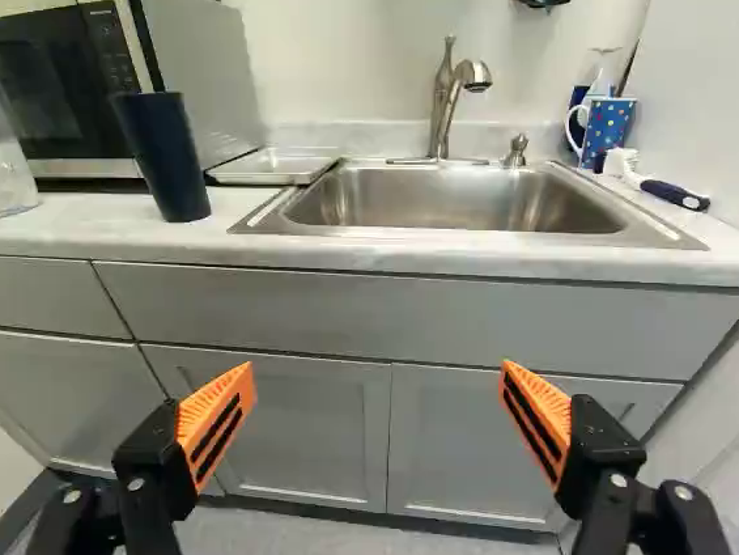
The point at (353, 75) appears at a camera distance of 33.9 inches.
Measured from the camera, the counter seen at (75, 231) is 18.7 inches away.
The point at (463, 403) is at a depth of 21.3 inches.
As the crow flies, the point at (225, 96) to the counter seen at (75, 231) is 16.9 inches.
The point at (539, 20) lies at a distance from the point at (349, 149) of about 21.3 inches.
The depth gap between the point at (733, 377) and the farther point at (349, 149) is 19.8 inches.
